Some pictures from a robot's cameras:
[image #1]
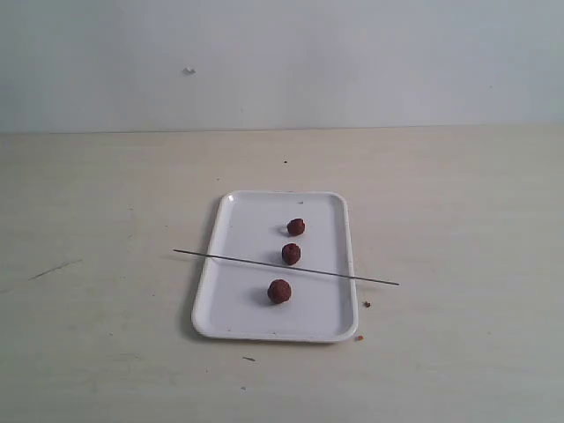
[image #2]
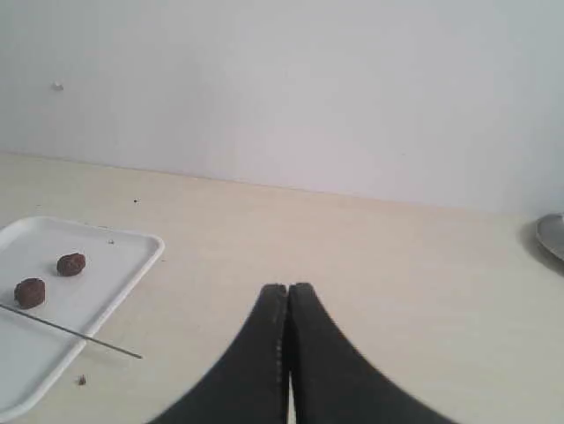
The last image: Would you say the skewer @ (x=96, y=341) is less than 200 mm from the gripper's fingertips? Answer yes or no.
no
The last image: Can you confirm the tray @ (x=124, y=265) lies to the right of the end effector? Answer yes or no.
no
